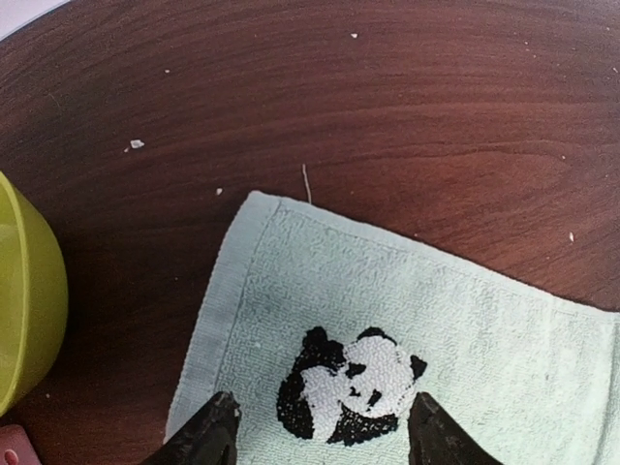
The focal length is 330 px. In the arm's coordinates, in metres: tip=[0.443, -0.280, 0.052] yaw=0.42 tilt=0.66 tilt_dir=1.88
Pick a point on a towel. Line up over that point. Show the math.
Towel: at (332, 317)
Where the gripper would land: (314, 388)
Gap right in the image: about 0.007 m
Gap up in the image: about 0.030 m
Image right, in the arm's axes = (cos(yaw), sin(yaw)) = (cos(0.42), sin(0.42)) = (0.913, 0.408)
Image up, in the arm's axes = (-sin(yaw), cos(yaw)) = (-0.408, 0.913)
Move = gap right * image right + gap up * image up = 0.007 * (0.913, 0.408) + 0.030 * (-0.408, 0.913) = (-0.006, 0.030) m
Goal = tip + move = (0.443, -0.280) + (-0.006, 0.030) = (0.437, -0.250) m
Length of the move = sqrt((-0.006)^2 + 0.030^2) = 0.031 m
Lined up before moving (within 0.02 m)? 0.031 >= 0.02, so no
